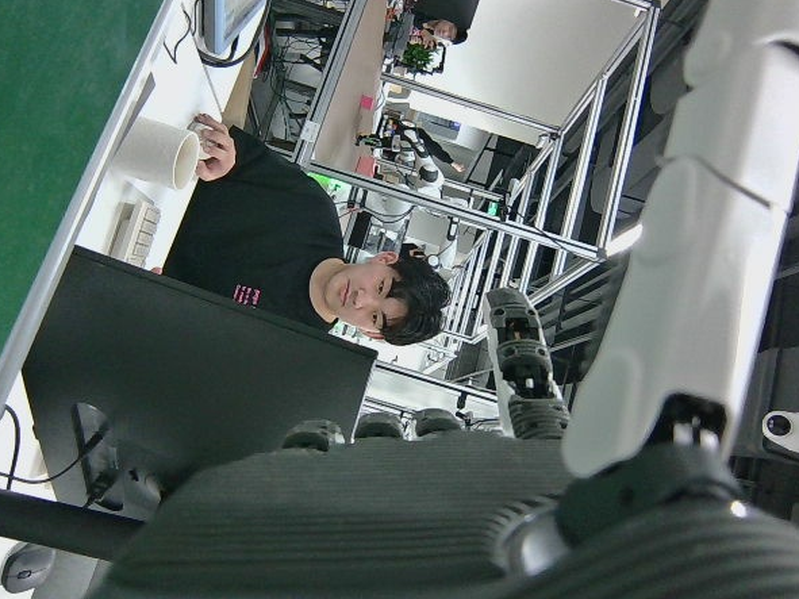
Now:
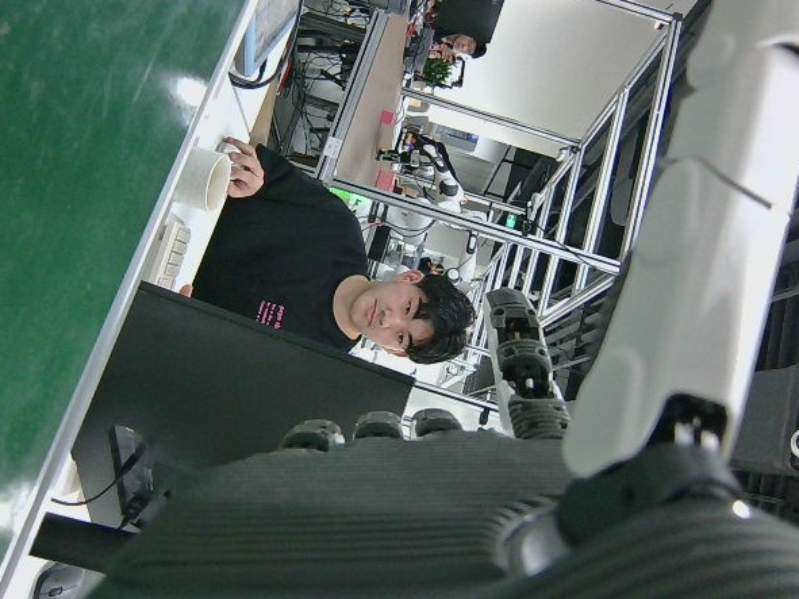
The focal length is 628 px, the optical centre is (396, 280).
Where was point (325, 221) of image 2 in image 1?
[300, 203]
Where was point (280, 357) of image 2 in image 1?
[242, 331]
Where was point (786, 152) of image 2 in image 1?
moved
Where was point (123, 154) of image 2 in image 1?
[48, 99]
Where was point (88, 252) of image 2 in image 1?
[11, 199]
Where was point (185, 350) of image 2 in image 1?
[146, 325]
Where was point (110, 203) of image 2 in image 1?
[34, 150]
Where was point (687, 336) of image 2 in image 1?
moved
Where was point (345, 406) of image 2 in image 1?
[309, 380]
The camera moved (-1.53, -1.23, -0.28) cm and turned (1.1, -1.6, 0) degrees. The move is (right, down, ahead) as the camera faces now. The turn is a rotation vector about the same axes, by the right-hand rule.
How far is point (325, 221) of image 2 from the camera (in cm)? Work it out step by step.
In image 1: (300, 203)
Lens distortion: small
Without the rotation = (300, 203) rotated by (-1.1, 1.6, 0) degrees = (318, 215)
Shift in x = 318 − 325 = -7 px, too small to triangulate
Depth by eye ≈ 139.4 cm
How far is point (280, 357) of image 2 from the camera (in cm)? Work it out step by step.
In image 1: (242, 331)
Lens distortion: small
Without the rotation = (242, 331) rotated by (-1.1, 1.6, 0) degrees = (260, 343)
Shift in x = 260 − 280 = -20 px
Pixels from centre = 260 − 396 = -136 px
Depth = (focal length × move right − pixels from centre × move ahead) / shift = (628 × (-1.53) − (-136) × (-0.28)) / (-20) = (-960.84 − 38.08) / (-20) = -998.92 / (-20) = 49.9 cm
